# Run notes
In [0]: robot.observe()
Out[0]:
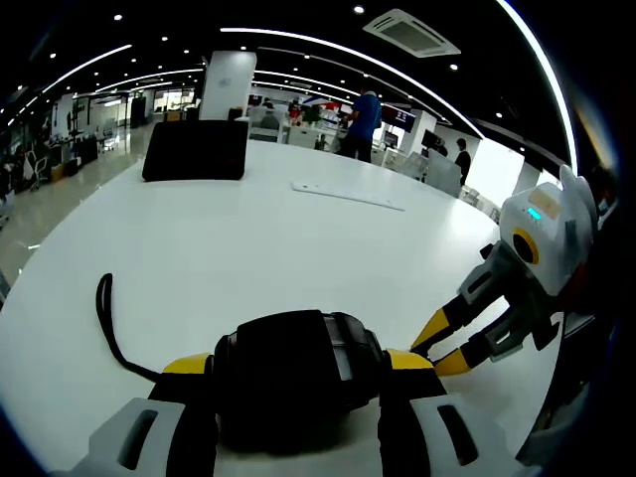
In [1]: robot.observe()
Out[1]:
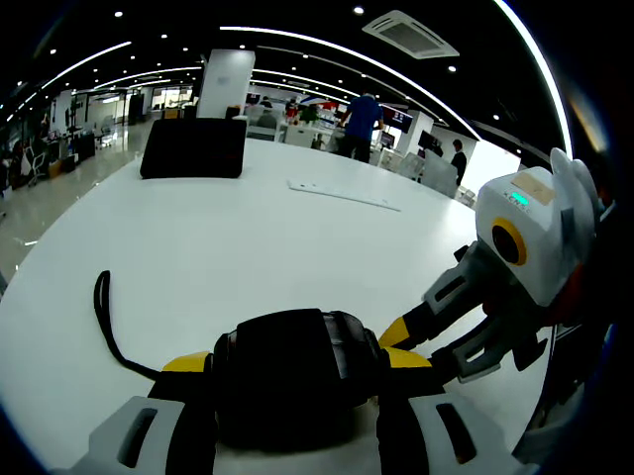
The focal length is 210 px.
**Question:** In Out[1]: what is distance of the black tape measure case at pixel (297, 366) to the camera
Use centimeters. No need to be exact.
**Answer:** Approx. 7 centimetres

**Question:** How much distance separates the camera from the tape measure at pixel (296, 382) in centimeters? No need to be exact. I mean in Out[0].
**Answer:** Approx. 6 centimetres

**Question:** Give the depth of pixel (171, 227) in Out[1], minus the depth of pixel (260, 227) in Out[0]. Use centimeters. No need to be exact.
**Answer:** -5 centimetres

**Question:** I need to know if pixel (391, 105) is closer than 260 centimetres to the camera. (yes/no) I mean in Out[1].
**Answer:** No

